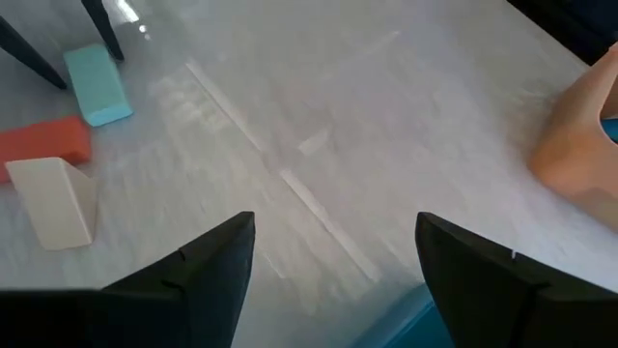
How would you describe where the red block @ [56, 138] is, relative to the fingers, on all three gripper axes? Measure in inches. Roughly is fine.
left by 7, up by 0 and forward by 4

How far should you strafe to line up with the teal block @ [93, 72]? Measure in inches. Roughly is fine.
left by 7

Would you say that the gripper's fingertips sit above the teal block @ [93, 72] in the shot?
No

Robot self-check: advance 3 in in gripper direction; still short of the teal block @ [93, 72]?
Yes

